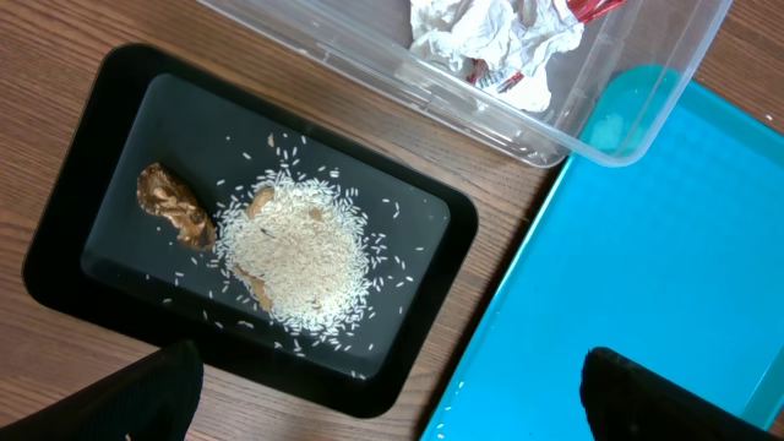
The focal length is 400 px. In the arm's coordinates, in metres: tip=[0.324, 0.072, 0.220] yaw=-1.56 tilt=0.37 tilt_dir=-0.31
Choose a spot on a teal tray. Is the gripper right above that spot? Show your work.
Teal tray: pixel (643, 277)
Spot straight below the gripper: (358, 233)
Gap right in the picture ~ 0.251 m
Gap up in the picture ~ -0.042 m
Picture right, in the arm's axes = (cos(yaw), sin(yaw)) = (cos(-1.56), sin(-1.56)) = (0.011, -1.000)
Picture up, in the arm's axes = (-sin(yaw), cos(yaw)) = (1.000, 0.011)
Move = gap right * picture right + gap up * picture up = 0.251 * (0.011, -1.000) + (-0.042) * (1.000, 0.011) = (-0.039, -0.251) m
Goal = tip + move = (0.324, 0.072) + (-0.039, -0.251) = (0.285, -0.179) m
Length of the move = sqrt((-0.039)**2 + (-0.251)**2) = 0.254 m
Lined up (within 0.02 m)? 0.254 >= 0.02, so no
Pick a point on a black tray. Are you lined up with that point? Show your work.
Black tray: pixel (167, 115)
Spot straight below the gripper: (358, 233)
Gap right in the picture ~ -0.139 m
Gap up in the picture ~ 0.088 m
Picture right, in the arm's axes = (cos(yaw), sin(yaw)) = (cos(-1.56), sin(-1.56)) = (0.011, -1.000)
Picture up, in the arm's axes = (-sin(yaw), cos(yaw)) = (1.000, 0.011)
Move = gap right * picture right + gap up * picture up = -0.139 * (0.011, -1.000) + 0.088 * (1.000, 0.011) = (0.086, 0.140) m
Goal = tip + move = (0.324, 0.072) + (0.086, 0.140) = (0.410, 0.212) m
Length of the move = sqrt(0.086**2 + 0.140**2) = 0.164 m
Lined up (within 0.02 m)? 0.164 >= 0.02, so no
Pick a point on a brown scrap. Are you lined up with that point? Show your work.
Brown scrap: pixel (164, 196)
Spot straight below the gripper: (358, 233)
Gap right in the picture ~ -0.135 m
Gap up in the picture ~ 0.029 m
Picture right, in the arm's axes = (cos(yaw), sin(yaw)) = (cos(-1.56), sin(-1.56)) = (0.011, -1.000)
Picture up, in the arm's axes = (-sin(yaw), cos(yaw)) = (1.000, 0.011)
Move = gap right * picture right + gap up * picture up = -0.135 * (0.011, -1.000) + 0.029 * (1.000, 0.011) = (0.028, 0.135) m
Goal = tip + move = (0.324, 0.072) + (0.028, 0.135) = (0.352, 0.207) m
Length of the move = sqrt(0.028**2 + 0.135**2) = 0.138 m
Lined up (within 0.02 m)? 0.138 >= 0.02, so no
